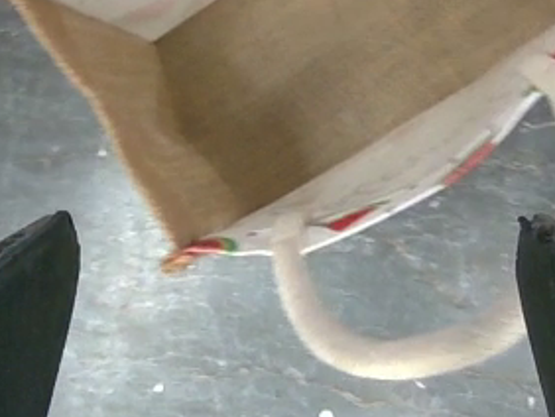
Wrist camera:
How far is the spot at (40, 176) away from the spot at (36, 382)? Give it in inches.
13.4in.
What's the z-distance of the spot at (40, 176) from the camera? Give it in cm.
45.4cm.
